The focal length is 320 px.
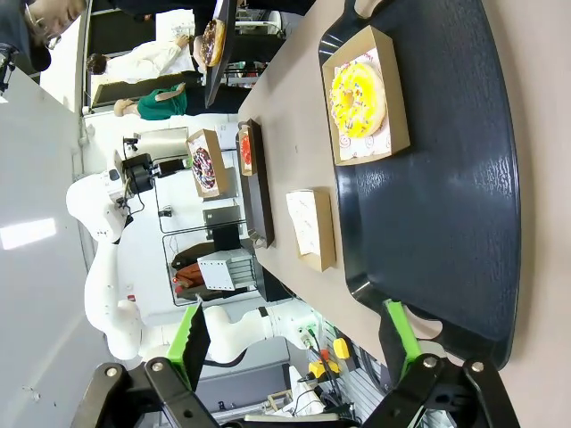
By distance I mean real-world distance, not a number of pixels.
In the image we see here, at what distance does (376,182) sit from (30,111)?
3.394 meters

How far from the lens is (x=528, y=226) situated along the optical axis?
205mm

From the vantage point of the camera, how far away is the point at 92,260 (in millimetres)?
3660

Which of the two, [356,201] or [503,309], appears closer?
[503,309]

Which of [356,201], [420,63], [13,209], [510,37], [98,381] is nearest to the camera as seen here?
[98,381]

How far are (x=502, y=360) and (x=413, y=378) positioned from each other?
191 mm

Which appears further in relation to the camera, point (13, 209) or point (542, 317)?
point (13, 209)

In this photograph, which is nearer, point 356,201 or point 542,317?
point 542,317

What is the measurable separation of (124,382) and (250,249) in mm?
2245

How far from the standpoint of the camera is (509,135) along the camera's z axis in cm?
19.6

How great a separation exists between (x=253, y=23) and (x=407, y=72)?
3147 mm

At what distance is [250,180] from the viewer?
3.681 feet

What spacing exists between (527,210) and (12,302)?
9.359 ft

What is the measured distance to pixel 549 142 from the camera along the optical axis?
0.175 meters

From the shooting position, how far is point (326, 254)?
1.827 ft

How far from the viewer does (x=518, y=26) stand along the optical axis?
0.168 metres

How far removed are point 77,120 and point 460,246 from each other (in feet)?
15.430

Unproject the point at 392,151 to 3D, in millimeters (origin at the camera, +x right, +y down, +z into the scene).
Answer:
(105, -71, 305)

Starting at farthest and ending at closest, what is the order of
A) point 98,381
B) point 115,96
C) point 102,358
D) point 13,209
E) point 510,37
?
point 115,96
point 102,358
point 13,209
point 510,37
point 98,381

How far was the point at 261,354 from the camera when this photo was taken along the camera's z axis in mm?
4507

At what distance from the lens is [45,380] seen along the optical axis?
1.936 metres

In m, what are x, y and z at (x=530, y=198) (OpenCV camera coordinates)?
(0.188, -0.019, 0.200)

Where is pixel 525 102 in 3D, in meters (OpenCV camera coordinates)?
(0.181, -0.091, 0.185)
